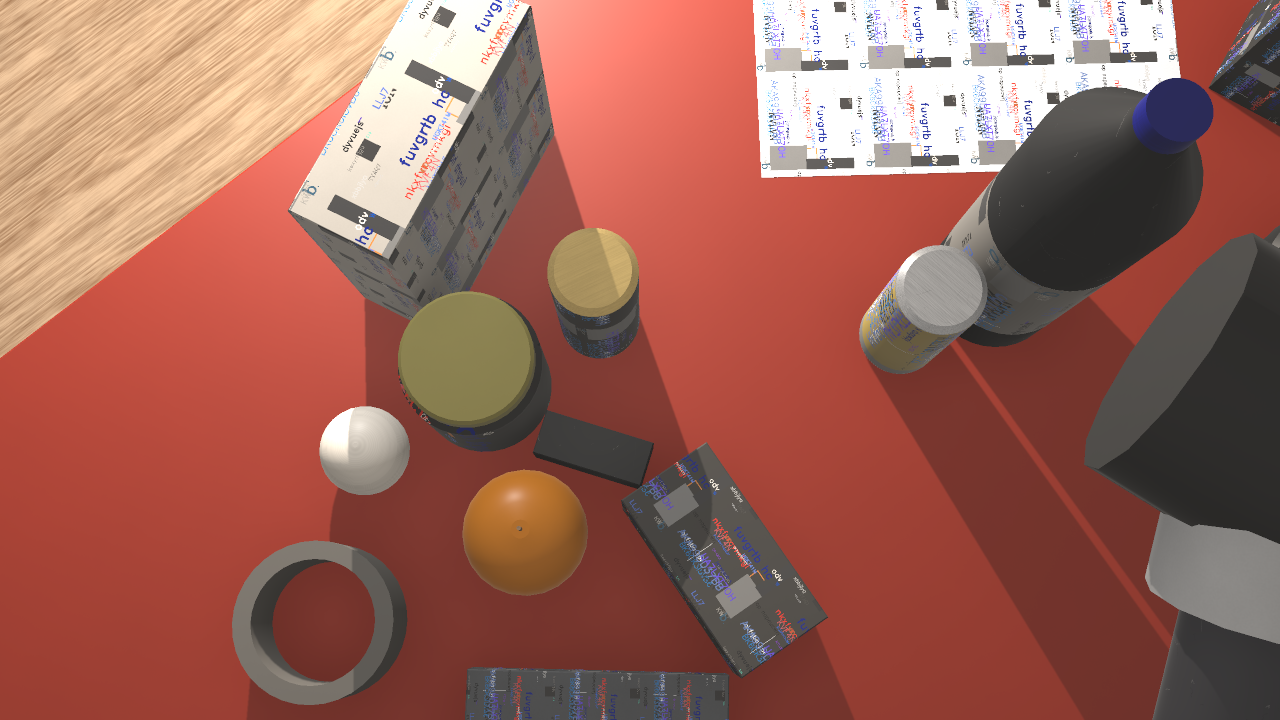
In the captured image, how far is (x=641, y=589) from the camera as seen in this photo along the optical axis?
2.751 feet

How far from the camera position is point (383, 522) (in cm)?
84.7

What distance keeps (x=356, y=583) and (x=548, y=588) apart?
13.5cm

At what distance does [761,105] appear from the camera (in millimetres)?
901

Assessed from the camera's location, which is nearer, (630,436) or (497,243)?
(630,436)

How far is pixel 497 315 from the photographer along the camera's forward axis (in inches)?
29.98

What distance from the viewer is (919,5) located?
0.915 metres

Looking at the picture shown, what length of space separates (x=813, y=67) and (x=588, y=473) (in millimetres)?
326

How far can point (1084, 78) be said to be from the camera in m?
0.905

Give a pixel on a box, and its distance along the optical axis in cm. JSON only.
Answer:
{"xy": [431, 152], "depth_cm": 69.0}

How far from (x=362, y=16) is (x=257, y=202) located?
806mm

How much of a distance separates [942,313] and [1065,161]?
13.4 cm

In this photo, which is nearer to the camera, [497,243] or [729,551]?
[729,551]

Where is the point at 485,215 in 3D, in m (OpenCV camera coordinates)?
(-0.098, -0.092, 0.823)

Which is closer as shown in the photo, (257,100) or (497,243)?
(497,243)

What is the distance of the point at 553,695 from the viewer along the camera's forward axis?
0.797m

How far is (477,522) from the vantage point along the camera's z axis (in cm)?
78.4

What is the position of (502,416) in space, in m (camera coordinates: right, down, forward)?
(-0.081, 0.033, 0.760)
